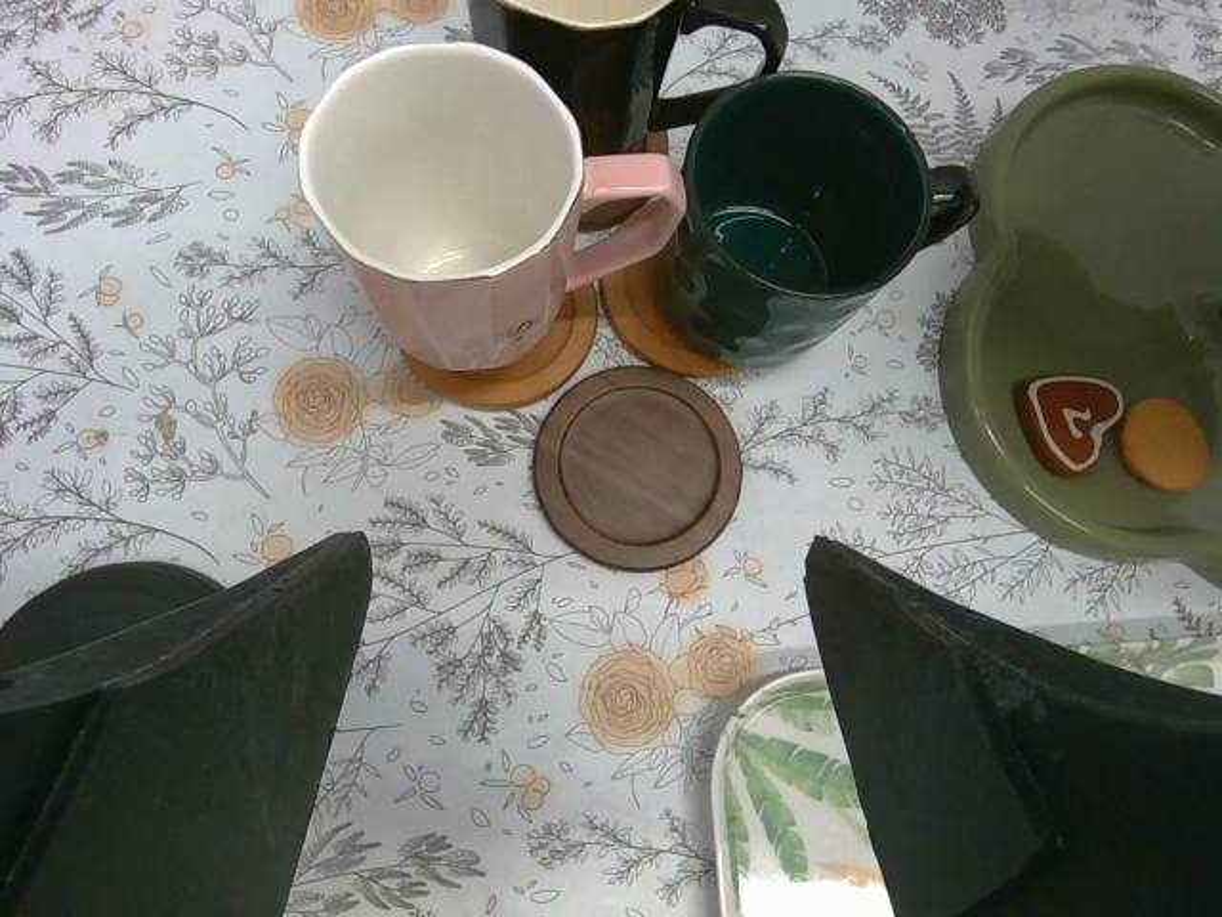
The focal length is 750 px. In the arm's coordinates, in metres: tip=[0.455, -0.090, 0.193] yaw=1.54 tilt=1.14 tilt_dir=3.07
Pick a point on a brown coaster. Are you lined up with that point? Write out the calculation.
Brown coaster: pixel (638, 463)
Going straight down, the gripper lands at: (555, 614)
Gap right in the picture ≈ 0.034 m
Gap up in the picture ≈ 0.064 m
Picture right, in the arm's axes = (cos(yaw), sin(yaw)) = (cos(1.54), sin(1.54)) = (0.031, 1.000)
Picture up, in the arm's axes = (-sin(yaw), cos(yaw)) = (-1.000, 0.031)
Move = gap right * picture right + gap up * picture up = 0.034 * (0.031, 1.000) + 0.064 * (-1.000, 0.031) = (-0.063, 0.036) m
New position = tip + move = (0.455, -0.090) + (-0.063, 0.036) = (0.392, -0.054) m
Length of the move = sqrt((-0.063)^2 + 0.036^2) = 0.073 m
Lined up (within 0.02 m)? 0.073 >= 0.02, so no
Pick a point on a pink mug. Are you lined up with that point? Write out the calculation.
Pink mug: pixel (447, 176)
Going straight down, the gripper lands at: (555, 614)
Gap right in the picture ≈ -0.043 m
Gap up in the picture ≈ 0.142 m
Picture right, in the arm's axes = (cos(yaw), sin(yaw)) = (cos(1.54), sin(1.54)) = (0.031, 1.000)
Picture up, in the arm's axes = (-sin(yaw), cos(yaw)) = (-1.000, 0.031)
Move = gap right * picture right + gap up * picture up = -0.043 * (0.031, 1.000) + 0.142 * (-1.000, 0.031) = (-0.143, -0.039) m
New position = tip + move = (0.455, -0.090) + (-0.143, -0.039) = (0.312, -0.129) m
Length of the move = sqrt((-0.143)^2 + (-0.039)^2) = 0.148 m
Lined up (within 0.02 m)? 0.148 >= 0.02, so no
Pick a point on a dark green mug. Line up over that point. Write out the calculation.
Dark green mug: pixel (816, 195)
Going straight down, the gripper lands at: (555, 614)
Gap right in the picture ≈ 0.106 m
Gap up in the picture ≈ 0.172 m
Picture right, in the arm's axes = (cos(yaw), sin(yaw)) = (cos(1.54), sin(1.54)) = (0.031, 1.000)
Picture up, in the arm's axes = (-sin(yaw), cos(yaw)) = (-1.000, 0.031)
Move = gap right * picture right + gap up * picture up = 0.106 * (0.031, 1.000) + 0.172 * (-1.000, 0.031) = (-0.169, 0.111) m
New position = tip + move = (0.455, -0.090) + (-0.169, 0.111) = (0.286, 0.021) m
Length of the move = sqrt((-0.169)^2 + 0.111^2) = 0.202 m
Already lined up (within 0.02 m)? 0.202 >= 0.02, so no
